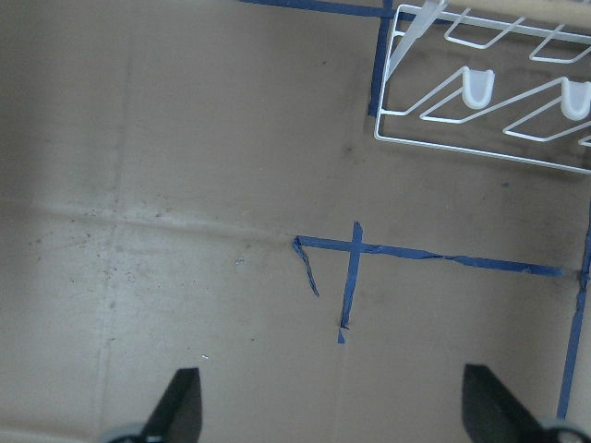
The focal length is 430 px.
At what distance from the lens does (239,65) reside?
435mm

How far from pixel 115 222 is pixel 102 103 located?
122 mm

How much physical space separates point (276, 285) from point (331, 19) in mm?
275

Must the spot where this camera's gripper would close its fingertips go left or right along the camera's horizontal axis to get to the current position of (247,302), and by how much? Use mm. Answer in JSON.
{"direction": "left", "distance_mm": 63}

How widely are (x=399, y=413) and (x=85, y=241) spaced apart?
373 mm

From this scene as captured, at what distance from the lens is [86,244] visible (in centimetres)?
44.5

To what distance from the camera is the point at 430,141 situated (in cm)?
43.5

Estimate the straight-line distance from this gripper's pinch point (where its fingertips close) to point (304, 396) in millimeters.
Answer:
315

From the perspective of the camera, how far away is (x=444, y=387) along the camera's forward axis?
0.45 m

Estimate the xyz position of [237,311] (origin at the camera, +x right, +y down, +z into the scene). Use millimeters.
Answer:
(-62, 93, 446)

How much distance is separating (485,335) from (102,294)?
1.312 feet

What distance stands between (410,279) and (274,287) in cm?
14.0

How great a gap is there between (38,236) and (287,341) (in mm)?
281

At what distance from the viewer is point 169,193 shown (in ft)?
1.45

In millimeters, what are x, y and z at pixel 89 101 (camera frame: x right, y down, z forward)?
(-213, -122, 438)

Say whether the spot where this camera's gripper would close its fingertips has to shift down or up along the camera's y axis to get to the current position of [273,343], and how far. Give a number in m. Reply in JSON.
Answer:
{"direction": "down", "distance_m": 0.070}

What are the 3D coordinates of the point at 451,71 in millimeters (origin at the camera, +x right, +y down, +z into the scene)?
(154, -151, 432)

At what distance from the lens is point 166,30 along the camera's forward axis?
434 millimetres

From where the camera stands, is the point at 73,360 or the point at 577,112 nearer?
the point at 577,112

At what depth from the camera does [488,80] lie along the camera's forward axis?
274 mm

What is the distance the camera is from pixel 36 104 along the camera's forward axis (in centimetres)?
43.9

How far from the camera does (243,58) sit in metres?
0.43

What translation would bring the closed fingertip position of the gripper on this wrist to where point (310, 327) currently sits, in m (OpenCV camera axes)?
(0.002, 0.052, 0.286)

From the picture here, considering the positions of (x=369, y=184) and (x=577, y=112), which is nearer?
(x=577, y=112)
